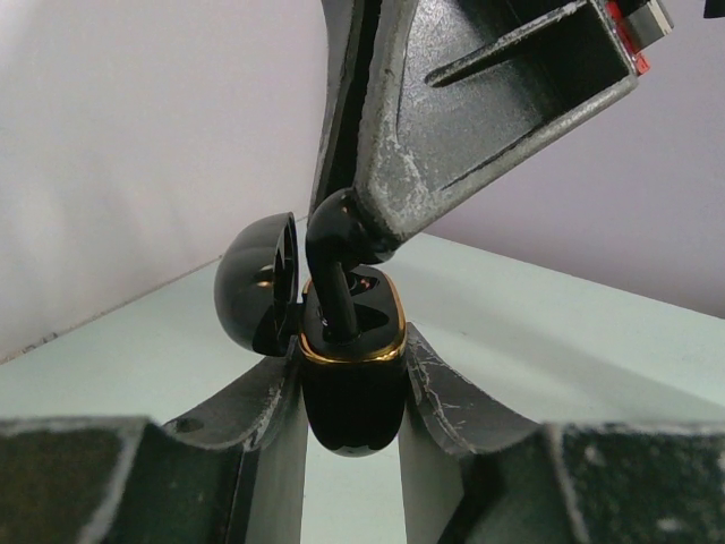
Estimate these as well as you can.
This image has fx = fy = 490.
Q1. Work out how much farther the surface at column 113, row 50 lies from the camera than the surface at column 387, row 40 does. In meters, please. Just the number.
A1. 0.445

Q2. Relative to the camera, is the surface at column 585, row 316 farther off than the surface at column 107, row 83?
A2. Yes.

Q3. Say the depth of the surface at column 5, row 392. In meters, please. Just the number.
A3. 0.472

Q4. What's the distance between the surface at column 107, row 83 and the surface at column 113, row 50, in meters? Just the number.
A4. 0.037

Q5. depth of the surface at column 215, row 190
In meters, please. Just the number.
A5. 0.716

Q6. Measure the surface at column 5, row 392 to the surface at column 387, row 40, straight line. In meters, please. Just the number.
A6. 0.542

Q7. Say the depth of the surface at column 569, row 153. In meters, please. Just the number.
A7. 0.710

